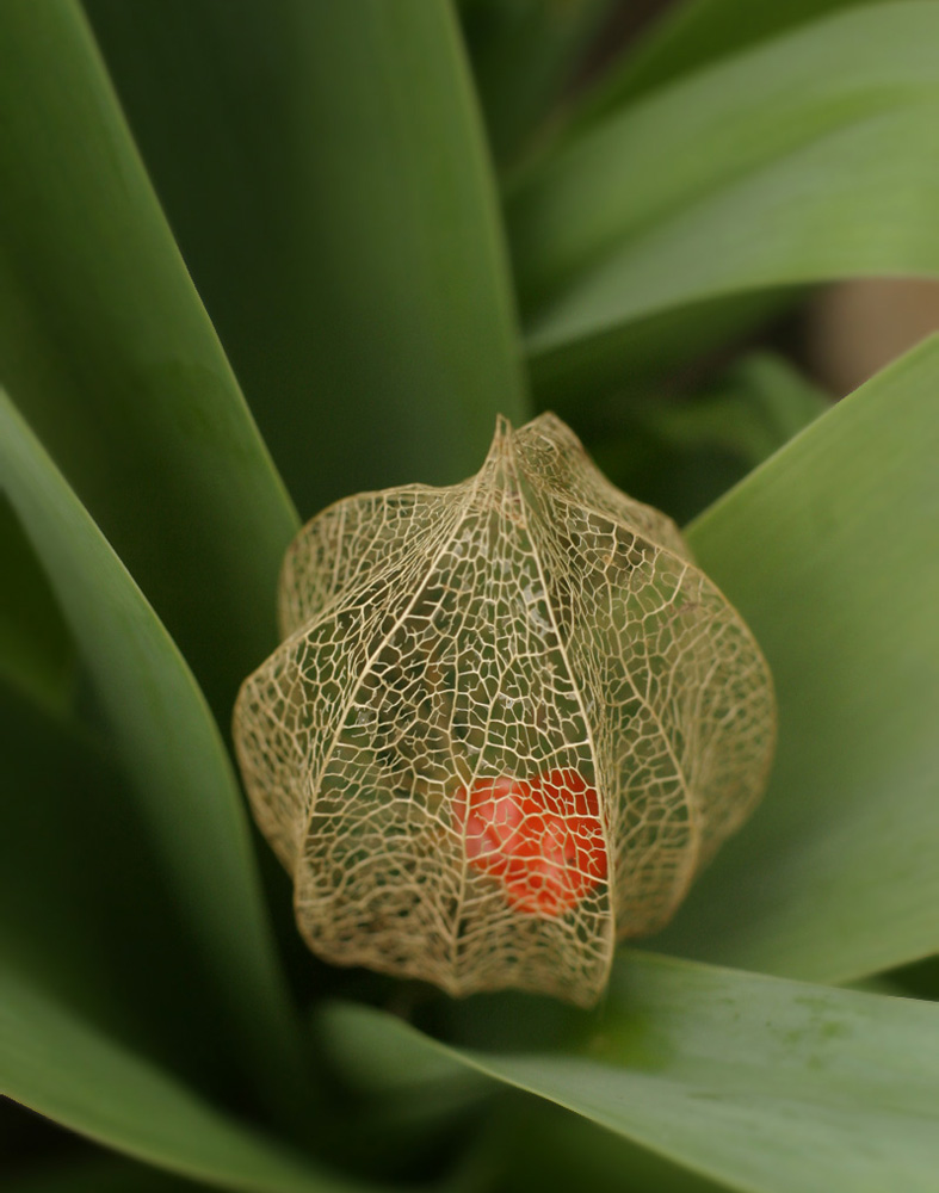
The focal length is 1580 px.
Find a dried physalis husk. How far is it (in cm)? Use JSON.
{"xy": [498, 725], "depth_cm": 13.5}
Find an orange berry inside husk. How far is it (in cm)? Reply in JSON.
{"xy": [535, 838], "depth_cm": 13.1}
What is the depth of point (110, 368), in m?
0.138
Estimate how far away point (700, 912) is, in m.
0.157
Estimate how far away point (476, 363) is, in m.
0.157
